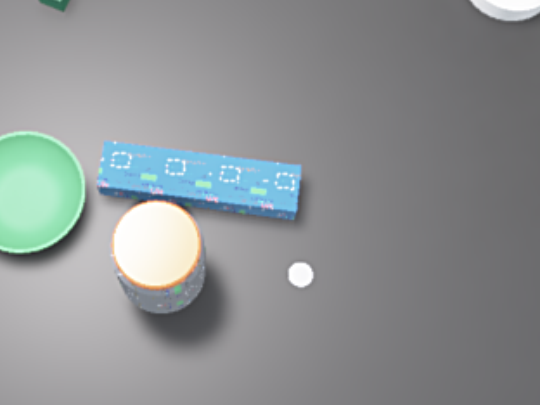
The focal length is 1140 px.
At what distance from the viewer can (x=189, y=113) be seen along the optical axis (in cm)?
117.8

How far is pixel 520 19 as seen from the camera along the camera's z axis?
3.991 feet

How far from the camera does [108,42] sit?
119.4 centimetres

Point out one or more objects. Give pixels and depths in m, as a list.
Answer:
- bowl (23, 191): 1.145 m

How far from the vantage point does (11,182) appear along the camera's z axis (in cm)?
114.6

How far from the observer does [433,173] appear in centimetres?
117.4

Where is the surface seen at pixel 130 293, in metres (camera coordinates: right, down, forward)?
(-0.129, 0.084, 1.059)

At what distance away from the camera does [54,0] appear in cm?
117.8

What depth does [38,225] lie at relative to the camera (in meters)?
1.136

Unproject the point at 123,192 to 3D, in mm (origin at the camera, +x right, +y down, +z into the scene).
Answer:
(-146, -9, 1133)

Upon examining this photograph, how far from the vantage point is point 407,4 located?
1220mm
